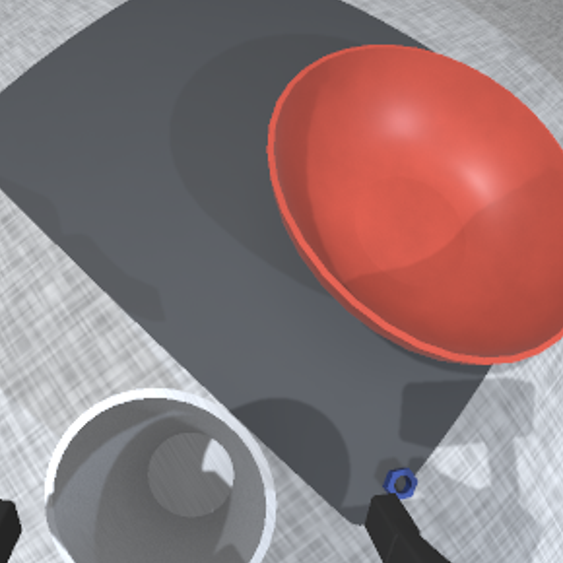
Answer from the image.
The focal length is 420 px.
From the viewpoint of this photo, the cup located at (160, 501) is 190 mm away.
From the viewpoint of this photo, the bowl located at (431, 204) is 266 mm away.
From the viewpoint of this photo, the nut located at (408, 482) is 205 mm away.
